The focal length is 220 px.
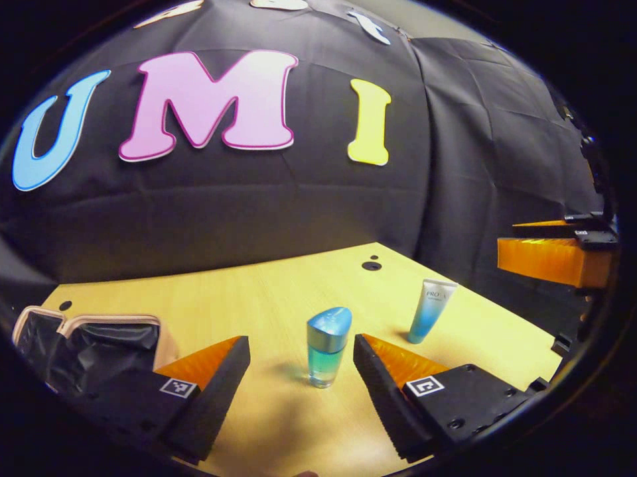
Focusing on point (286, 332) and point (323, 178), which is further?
point (323, 178)

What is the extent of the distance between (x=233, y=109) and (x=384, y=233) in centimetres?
62.3

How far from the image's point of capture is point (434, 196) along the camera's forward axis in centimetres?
73.1

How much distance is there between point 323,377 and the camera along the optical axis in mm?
191

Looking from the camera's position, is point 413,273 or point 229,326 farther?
point 413,273

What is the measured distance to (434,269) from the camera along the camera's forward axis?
78.4 cm

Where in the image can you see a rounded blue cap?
(328, 346)

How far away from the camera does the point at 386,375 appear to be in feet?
0.27

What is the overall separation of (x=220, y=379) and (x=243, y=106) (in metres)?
0.47

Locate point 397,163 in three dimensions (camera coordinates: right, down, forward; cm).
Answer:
(25.1, -26.7, 61.1)

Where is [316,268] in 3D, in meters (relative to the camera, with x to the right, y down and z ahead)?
(-0.006, 0.089, 0.555)

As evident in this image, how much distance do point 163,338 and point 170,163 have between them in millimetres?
352

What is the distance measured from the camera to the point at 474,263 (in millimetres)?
663

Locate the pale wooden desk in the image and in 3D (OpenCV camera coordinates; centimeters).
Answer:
(273, 285), at (-10.0, 12.1, 46.7)

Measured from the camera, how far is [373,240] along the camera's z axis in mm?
719

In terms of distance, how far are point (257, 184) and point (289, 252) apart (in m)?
0.23

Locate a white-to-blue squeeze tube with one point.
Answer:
(432, 310)

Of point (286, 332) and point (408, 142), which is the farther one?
point (408, 142)

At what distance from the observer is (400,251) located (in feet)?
2.64

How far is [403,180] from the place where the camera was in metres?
0.65
